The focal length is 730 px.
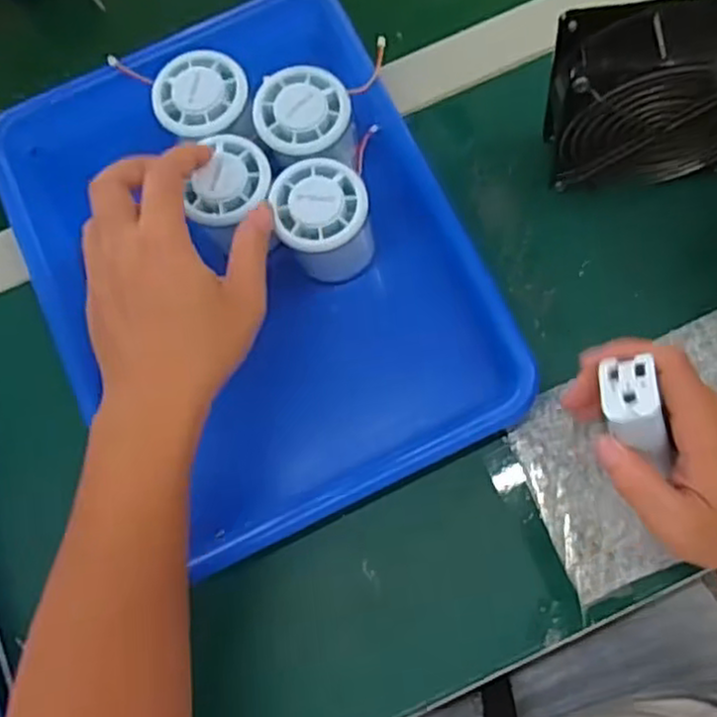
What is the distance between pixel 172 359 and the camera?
35.5cm

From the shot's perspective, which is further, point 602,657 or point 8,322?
point 8,322

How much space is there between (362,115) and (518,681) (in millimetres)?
418

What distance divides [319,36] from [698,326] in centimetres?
31.9

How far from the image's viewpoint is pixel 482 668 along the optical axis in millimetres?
400

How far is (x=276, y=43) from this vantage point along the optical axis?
1.690 ft

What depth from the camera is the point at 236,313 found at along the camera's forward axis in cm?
36.9

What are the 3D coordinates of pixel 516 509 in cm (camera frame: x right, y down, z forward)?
(9.8, 9.1, 42.0)

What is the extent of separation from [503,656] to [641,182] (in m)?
0.303

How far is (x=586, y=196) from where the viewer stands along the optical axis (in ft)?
1.506

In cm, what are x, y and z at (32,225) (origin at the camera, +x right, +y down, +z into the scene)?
(-20.1, -8.3, 49.6)

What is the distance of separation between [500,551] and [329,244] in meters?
0.205

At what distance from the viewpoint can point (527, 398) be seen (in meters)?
0.413

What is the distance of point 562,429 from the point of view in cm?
42.3

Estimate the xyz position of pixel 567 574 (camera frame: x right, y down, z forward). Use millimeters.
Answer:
(124, 126, 403)

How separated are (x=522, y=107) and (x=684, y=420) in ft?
0.858

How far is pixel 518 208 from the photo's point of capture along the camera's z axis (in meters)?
0.468

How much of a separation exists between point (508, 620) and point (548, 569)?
0.037 m

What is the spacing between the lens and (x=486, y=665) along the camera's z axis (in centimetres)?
39.9
